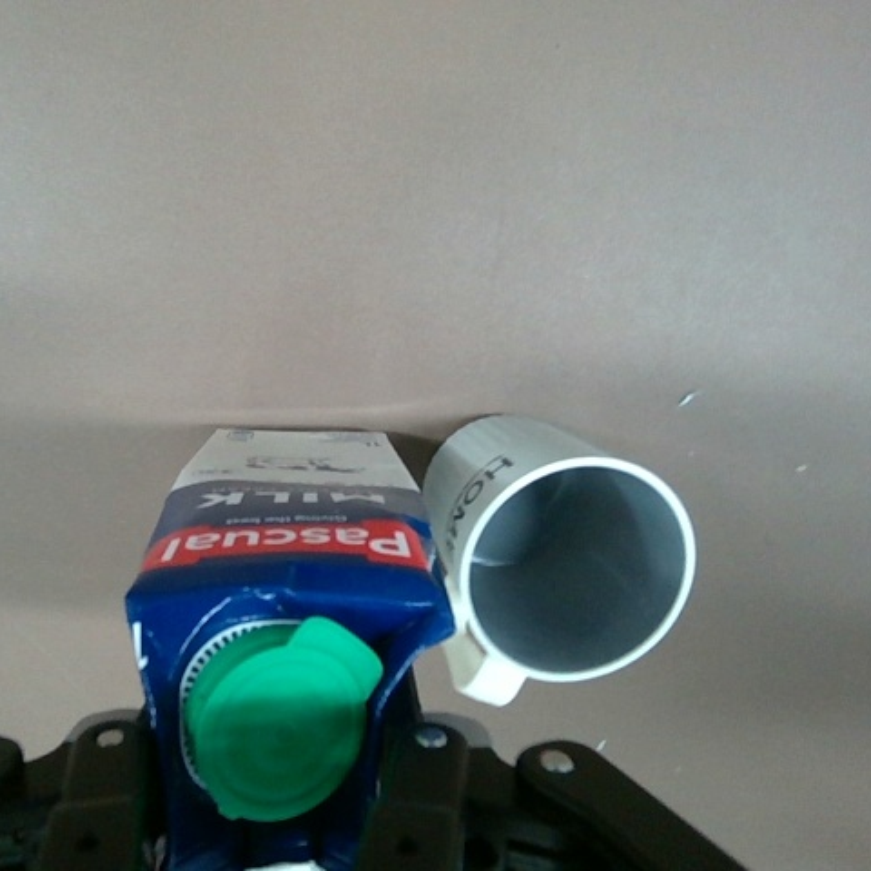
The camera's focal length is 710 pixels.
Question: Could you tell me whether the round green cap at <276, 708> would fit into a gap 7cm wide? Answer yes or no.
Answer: yes

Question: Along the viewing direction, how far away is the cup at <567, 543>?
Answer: 31.7cm

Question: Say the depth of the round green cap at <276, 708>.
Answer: 11.7cm

